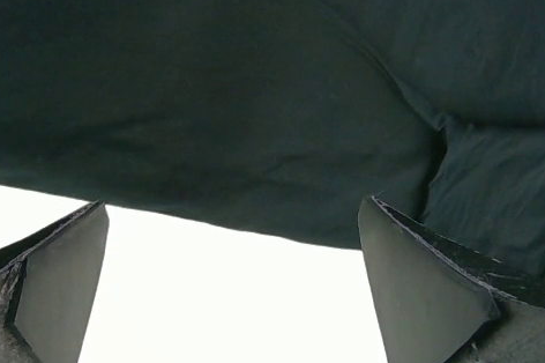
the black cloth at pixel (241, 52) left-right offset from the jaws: 5 millimeters to the right
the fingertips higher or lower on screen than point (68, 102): lower
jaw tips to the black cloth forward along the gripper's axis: 135 millimeters
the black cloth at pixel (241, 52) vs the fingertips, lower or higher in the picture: higher
